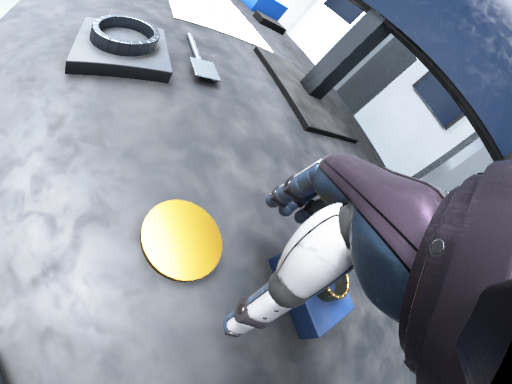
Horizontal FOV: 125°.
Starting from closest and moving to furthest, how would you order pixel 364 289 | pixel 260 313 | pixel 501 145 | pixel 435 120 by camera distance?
pixel 364 289 → pixel 260 313 → pixel 501 145 → pixel 435 120

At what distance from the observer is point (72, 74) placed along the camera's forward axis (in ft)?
0.629

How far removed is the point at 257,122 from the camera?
13.55 inches

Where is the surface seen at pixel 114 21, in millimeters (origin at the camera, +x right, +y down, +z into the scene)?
(-204, -246, 232)

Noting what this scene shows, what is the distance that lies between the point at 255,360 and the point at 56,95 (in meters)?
0.323

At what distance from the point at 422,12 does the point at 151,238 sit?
54.8cm

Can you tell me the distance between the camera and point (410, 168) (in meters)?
1.493

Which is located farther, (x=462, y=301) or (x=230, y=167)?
(x=230, y=167)

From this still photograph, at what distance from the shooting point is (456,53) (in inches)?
9.55

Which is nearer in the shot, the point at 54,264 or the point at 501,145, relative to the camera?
the point at 54,264

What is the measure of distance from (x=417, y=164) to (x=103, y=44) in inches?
73.19

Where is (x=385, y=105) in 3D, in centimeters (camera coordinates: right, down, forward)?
(103.6, -69.2, 159.5)

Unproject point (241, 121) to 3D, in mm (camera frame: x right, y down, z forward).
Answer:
(-21, -100, 322)

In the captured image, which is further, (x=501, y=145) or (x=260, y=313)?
(x=501, y=145)

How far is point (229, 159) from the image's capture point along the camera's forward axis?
10.61 inches

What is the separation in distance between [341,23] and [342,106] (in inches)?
59.11

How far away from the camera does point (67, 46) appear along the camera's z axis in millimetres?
201

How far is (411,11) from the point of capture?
28.2cm

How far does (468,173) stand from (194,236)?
178.6cm

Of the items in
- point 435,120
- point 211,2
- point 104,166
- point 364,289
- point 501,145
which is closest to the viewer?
point 364,289

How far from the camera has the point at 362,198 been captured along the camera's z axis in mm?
69

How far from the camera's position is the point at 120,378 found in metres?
0.104

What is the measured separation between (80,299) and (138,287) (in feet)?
0.150
